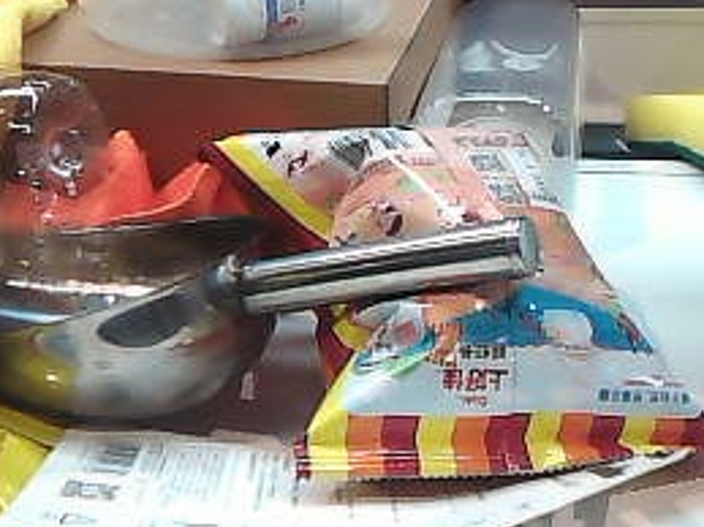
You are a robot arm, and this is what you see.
1. Give me the depth of the scoop at x=224, y=302. No need to be exact.
39 centimeters
2. Let me know whether pixel x=316, y=115 is farther from the camera than 90 centimeters.
no
3. Judging from the image, how far is the striped snack packet at x=482, y=349 from the scoop at x=224, y=302? No need to be exact.
8 centimeters
4. Where along the depth axis is the striped snack packet at x=482, y=349, counting from the camera? No need to be exact.
37 centimeters
5. camera distance: pixel x=623, y=77 less than pixel x=12, y=332?
no
6. Give me the depth of pixel x=199, y=438. No need to be exact.
39 centimeters
